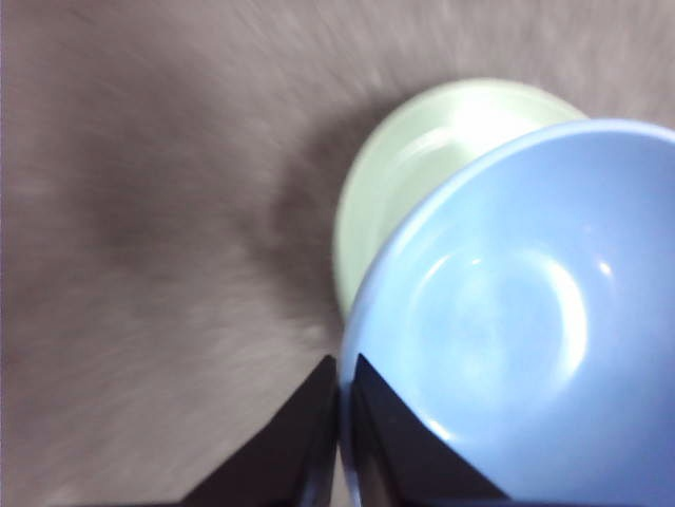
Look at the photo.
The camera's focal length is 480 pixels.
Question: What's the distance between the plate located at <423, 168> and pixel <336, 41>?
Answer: 9.0 cm.

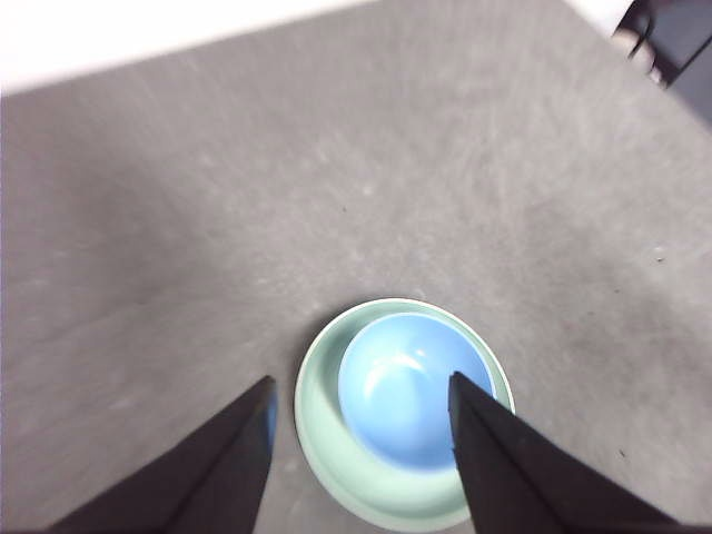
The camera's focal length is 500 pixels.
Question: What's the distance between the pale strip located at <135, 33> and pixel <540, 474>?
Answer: 62.7 cm.

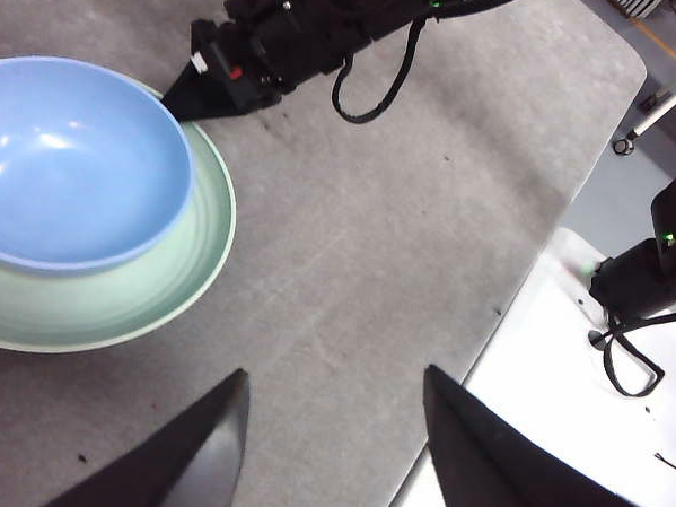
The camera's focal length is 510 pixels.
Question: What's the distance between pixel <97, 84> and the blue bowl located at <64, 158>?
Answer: 4.9 cm.

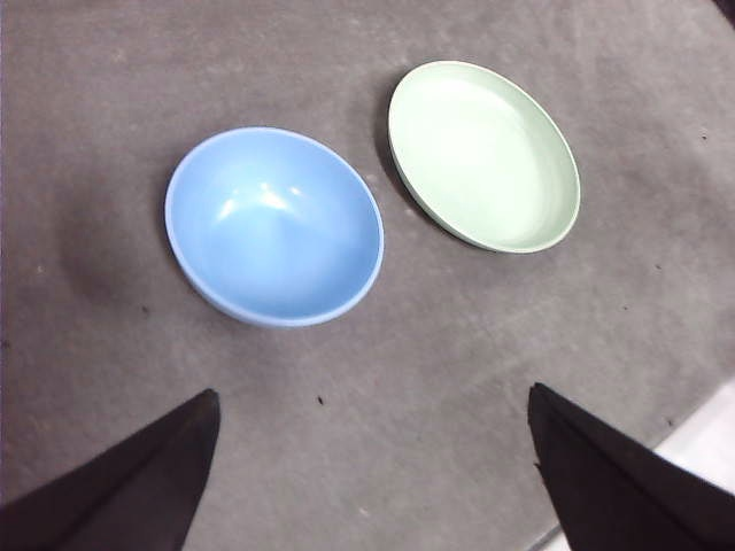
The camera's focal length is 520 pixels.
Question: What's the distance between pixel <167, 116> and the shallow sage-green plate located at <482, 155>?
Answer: 27.9 cm.

